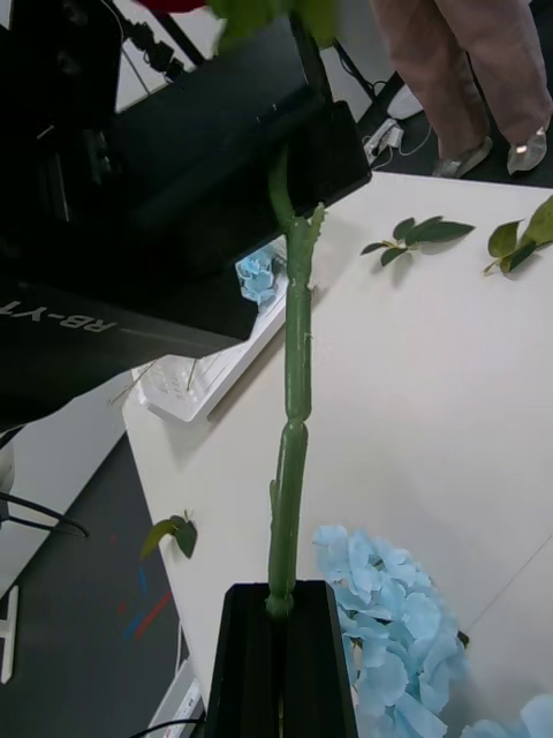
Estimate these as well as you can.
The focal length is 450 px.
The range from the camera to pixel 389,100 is 240.7 centimetres.
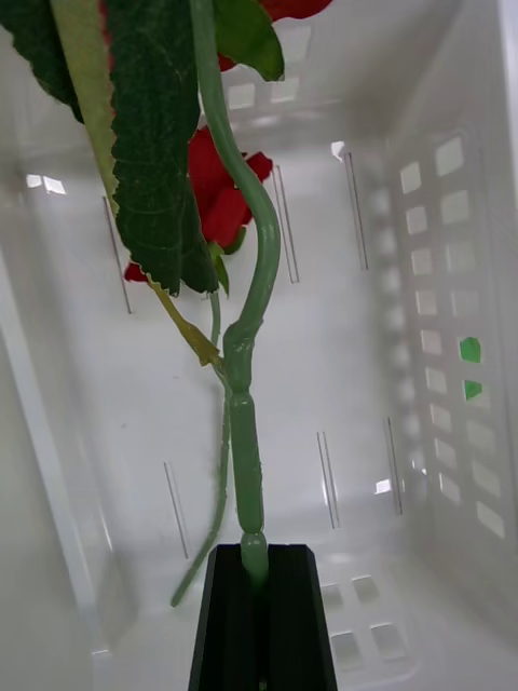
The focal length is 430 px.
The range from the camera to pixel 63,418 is 26.6 centimetres.
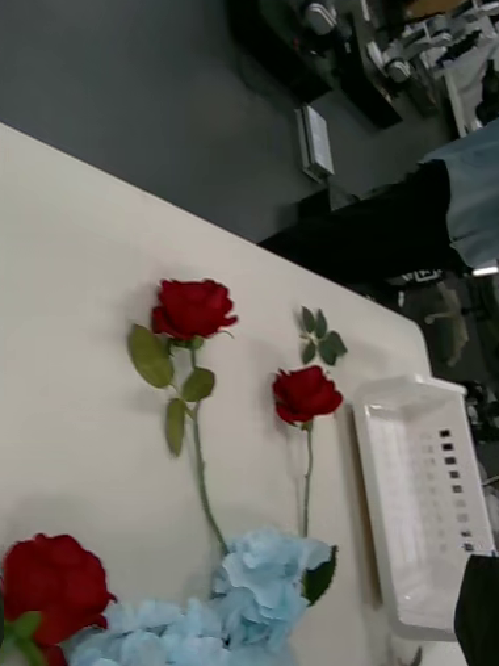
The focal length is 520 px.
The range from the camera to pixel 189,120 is 203.3 centimetres.
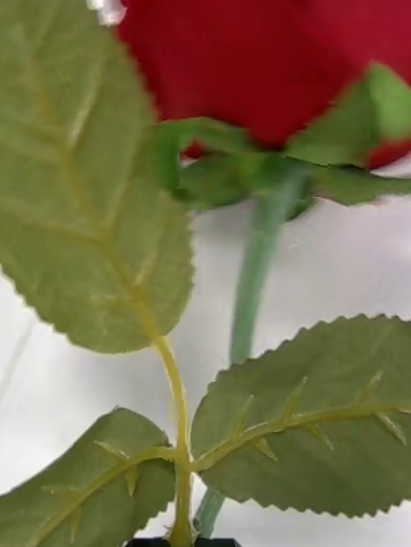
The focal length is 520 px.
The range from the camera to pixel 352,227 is 15.9 centimetres.
